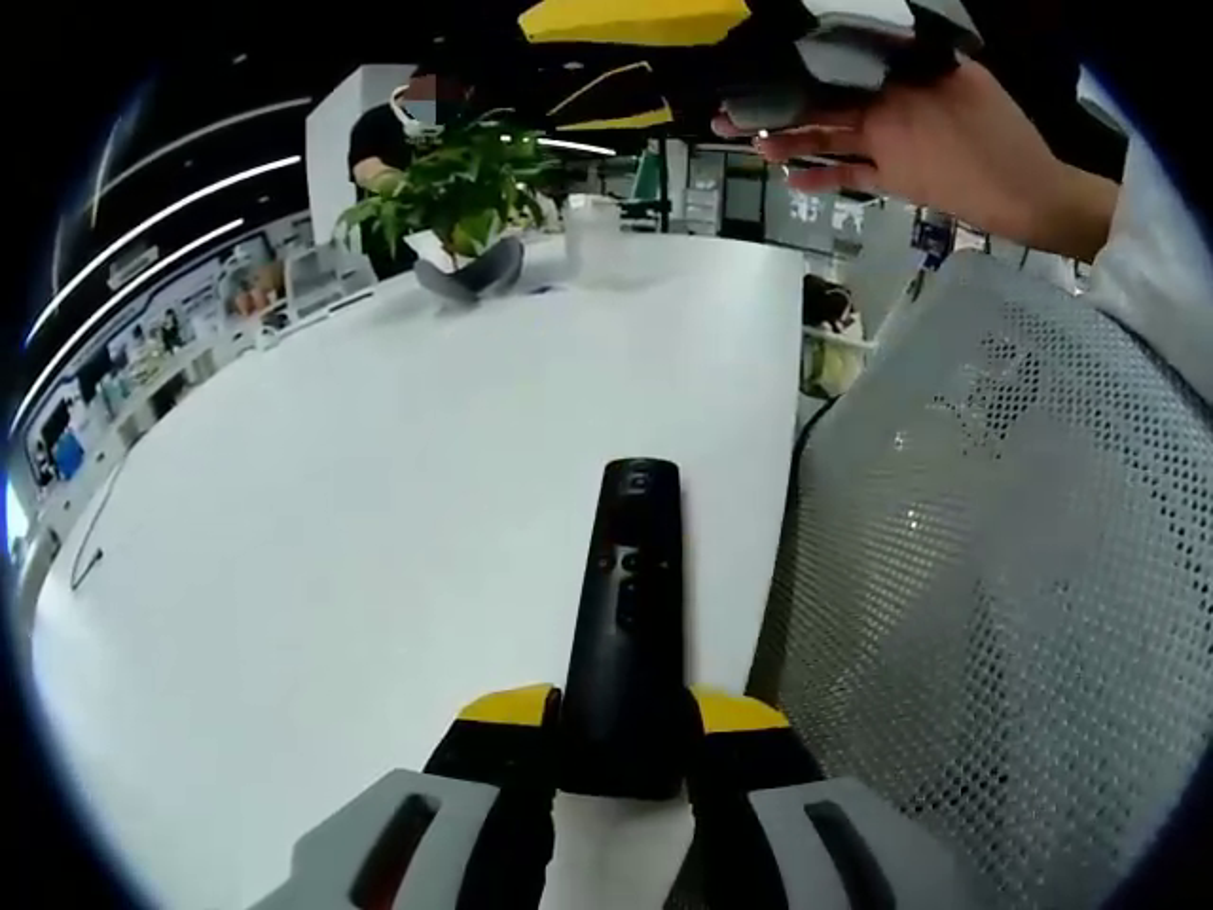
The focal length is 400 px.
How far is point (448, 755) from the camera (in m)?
0.066
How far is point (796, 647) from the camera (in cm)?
14.3
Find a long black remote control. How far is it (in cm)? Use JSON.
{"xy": [626, 709], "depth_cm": 10.0}
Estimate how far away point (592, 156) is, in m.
4.200
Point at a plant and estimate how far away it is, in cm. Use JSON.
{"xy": [474, 179], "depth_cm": 39.2}
